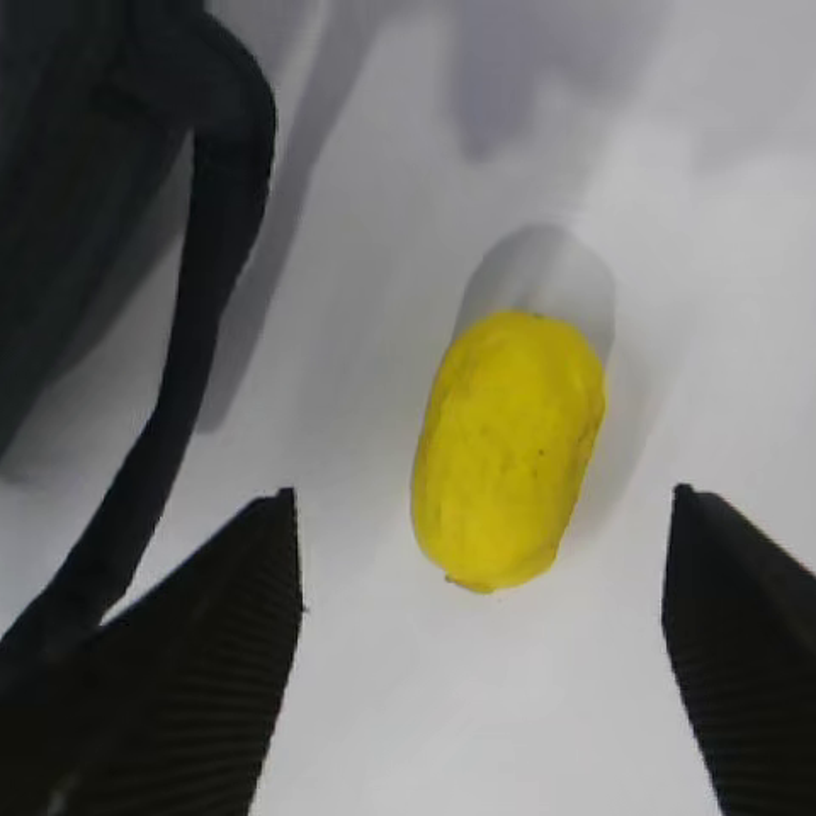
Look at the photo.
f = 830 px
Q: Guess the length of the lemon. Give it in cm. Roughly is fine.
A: Approx. 7cm
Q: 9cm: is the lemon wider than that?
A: No
